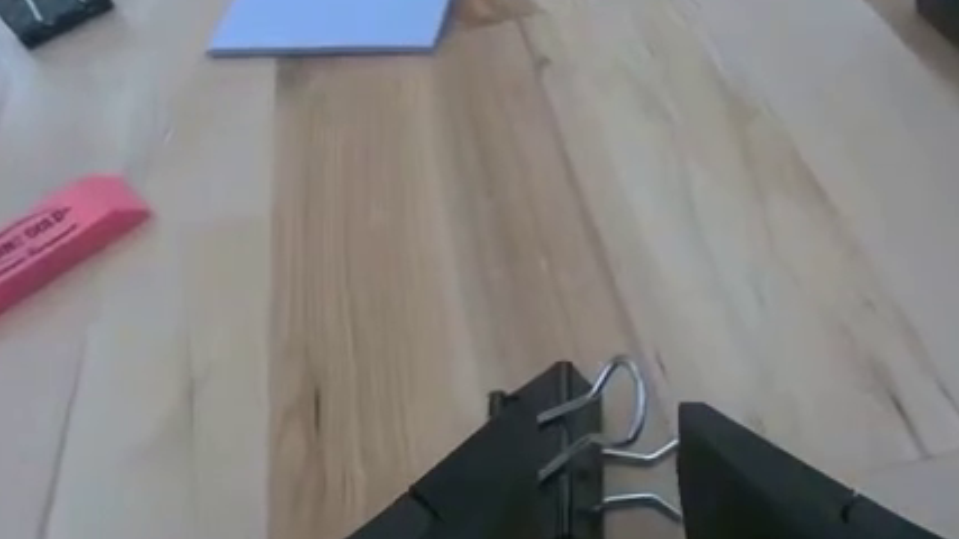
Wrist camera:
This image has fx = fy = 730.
### which way to slide the pink eraser so it lines up with the gripper, left or right in the photo? Return JSON.
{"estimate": "right"}

### Looking at the photo, should the gripper move up or down to decrease its distance from the pink eraser? Return JSON.
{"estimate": "up"}

